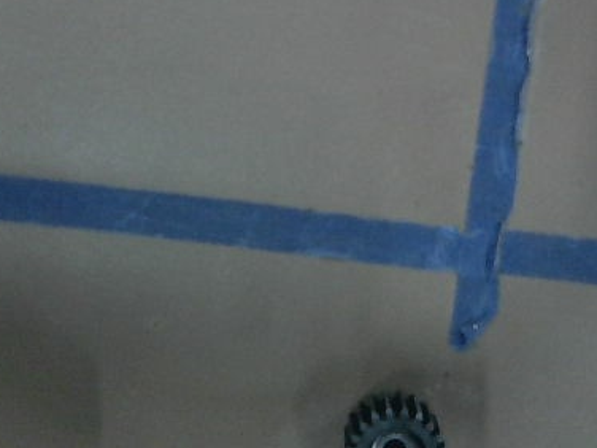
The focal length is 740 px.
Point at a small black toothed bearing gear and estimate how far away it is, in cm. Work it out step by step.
Location: (392, 436)
Edge pixels: (345, 447), (443, 447)
Span in the image = 443 - 345 = 98 px
Actual span ≈ 2.1 cm
Depth = focal length · actual span / span in the image = 740 · 2.1 / 98 = 15.9 cm
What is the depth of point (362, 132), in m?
0.160
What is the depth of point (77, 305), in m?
0.163
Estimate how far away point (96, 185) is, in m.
0.160
